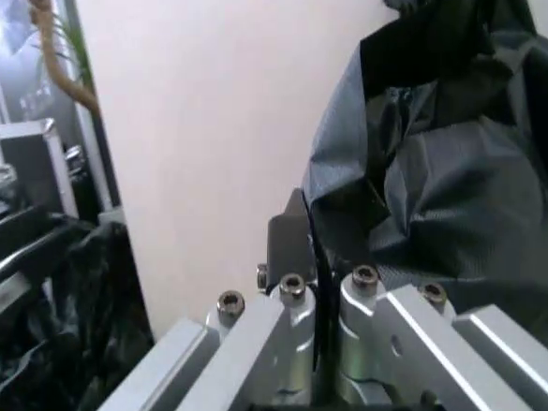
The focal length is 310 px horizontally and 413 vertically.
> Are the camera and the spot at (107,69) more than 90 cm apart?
no
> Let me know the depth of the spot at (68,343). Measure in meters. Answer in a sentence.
From where the picture was taken, the spot at (68,343) is about 0.622 m away.
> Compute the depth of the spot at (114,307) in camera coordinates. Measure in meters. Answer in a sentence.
The distance from the camera to the spot at (114,307) is 0.676 m.
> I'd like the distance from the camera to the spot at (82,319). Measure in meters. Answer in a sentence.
From the lens, the spot at (82,319) is about 0.652 m away.
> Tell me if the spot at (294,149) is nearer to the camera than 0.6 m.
yes
